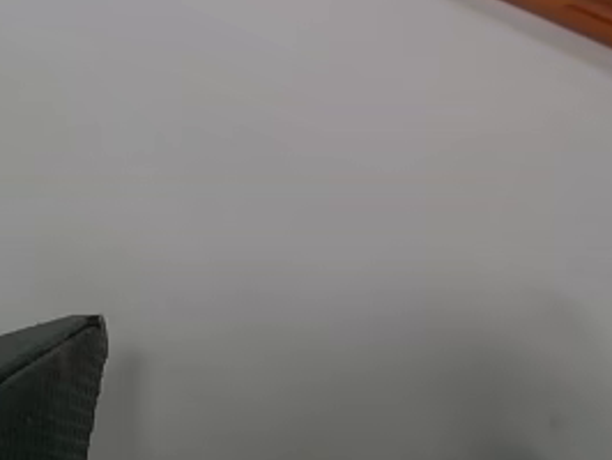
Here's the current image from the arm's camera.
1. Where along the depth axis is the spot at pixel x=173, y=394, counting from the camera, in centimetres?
About 11.6 cm
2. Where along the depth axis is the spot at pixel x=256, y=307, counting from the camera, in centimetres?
About 12.6 cm
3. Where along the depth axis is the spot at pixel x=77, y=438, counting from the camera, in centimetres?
About 9.1 cm
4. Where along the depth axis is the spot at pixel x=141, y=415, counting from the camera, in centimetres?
About 11.4 cm
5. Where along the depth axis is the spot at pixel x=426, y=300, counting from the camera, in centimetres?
About 12.6 cm
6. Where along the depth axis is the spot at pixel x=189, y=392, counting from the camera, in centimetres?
About 11.7 cm
